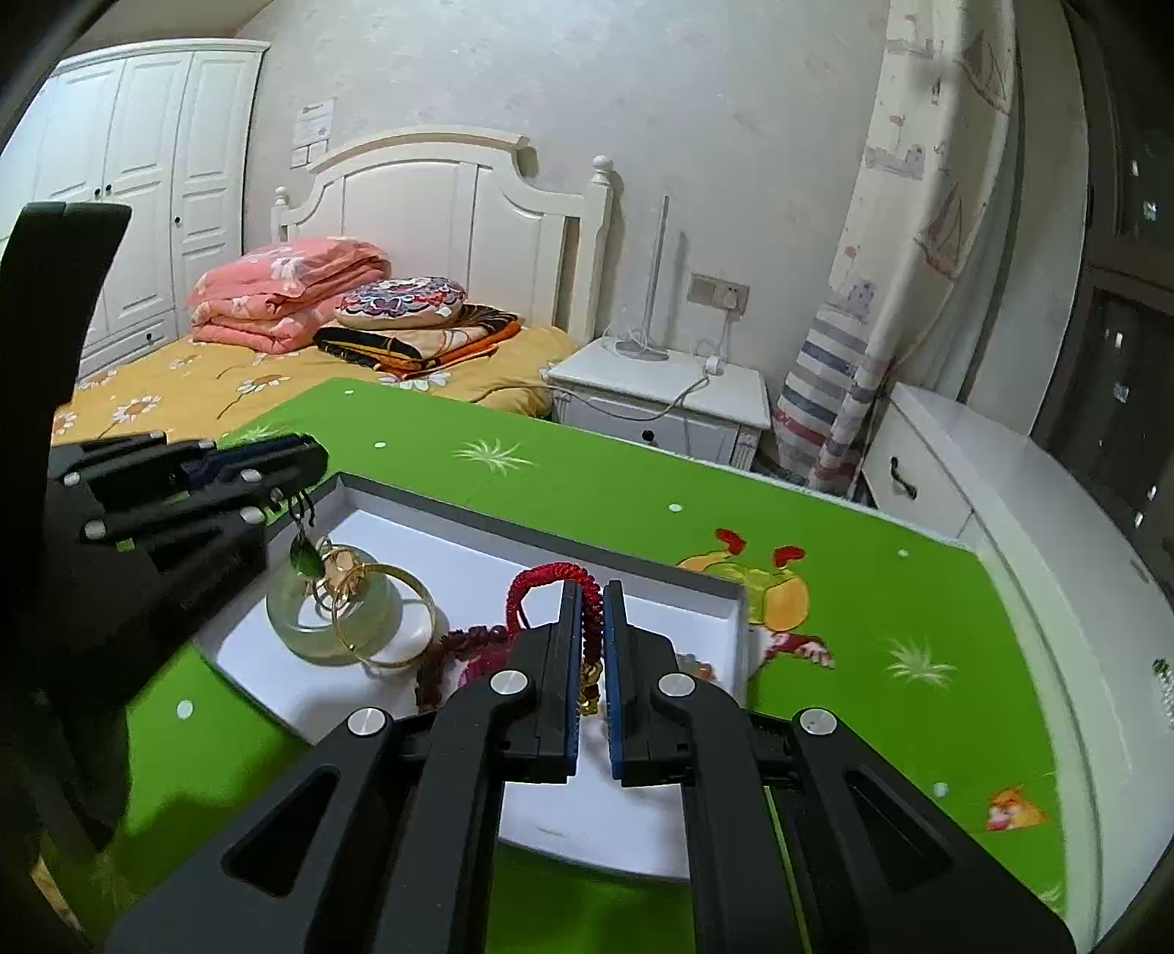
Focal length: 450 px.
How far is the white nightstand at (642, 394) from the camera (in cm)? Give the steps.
Physical span ≈ 52.3 cm
Edges: (548, 372), (769, 424)
Span in the image = √((769 − 548)² + (424 − 372)²) = 227 px
Distance = focal length × physical span ÷ span in the image = 450 × 52.3 ÷ 227 = 103.7 cm
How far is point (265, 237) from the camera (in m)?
1.533
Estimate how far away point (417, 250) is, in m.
1.350
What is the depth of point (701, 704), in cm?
7.1
